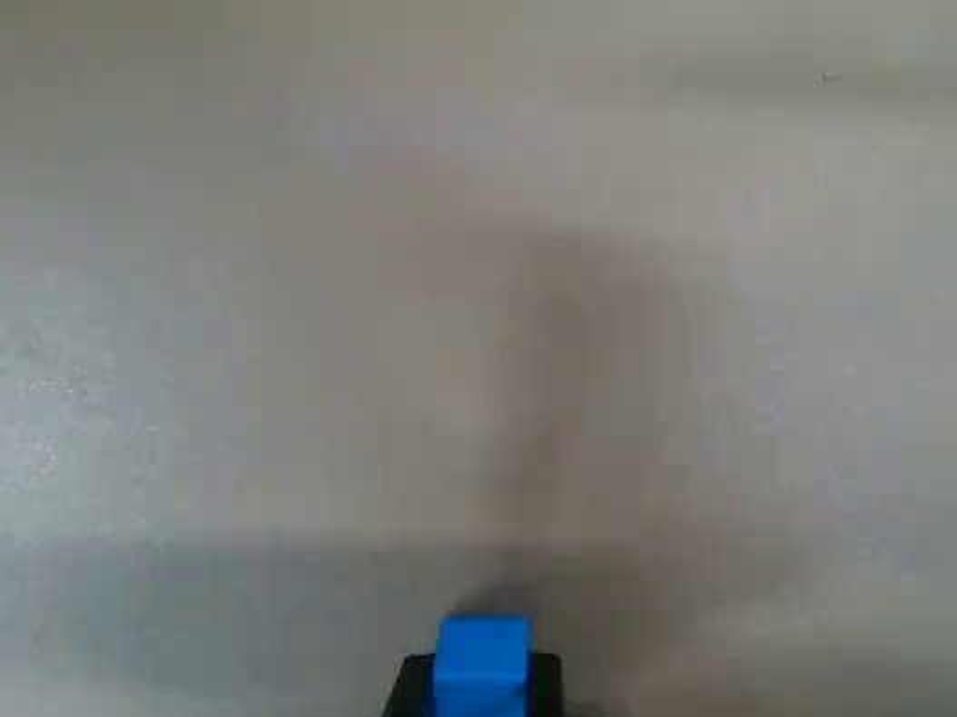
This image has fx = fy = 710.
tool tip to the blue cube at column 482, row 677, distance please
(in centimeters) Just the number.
2.0

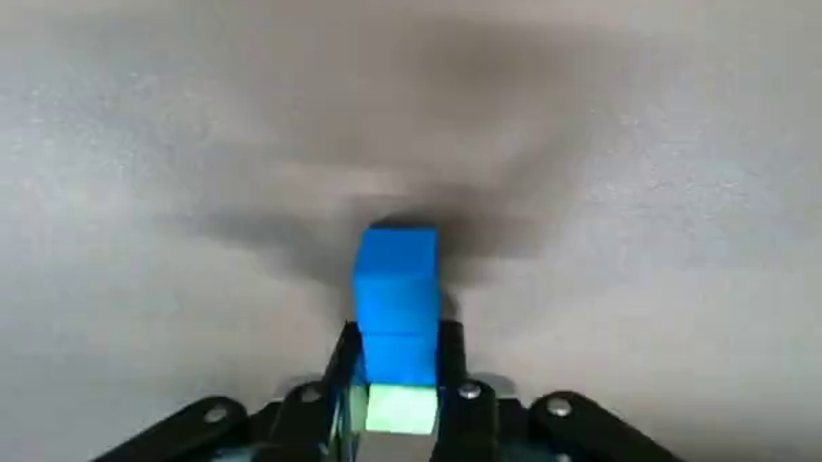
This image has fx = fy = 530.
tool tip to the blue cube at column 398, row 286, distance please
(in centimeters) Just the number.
4.5

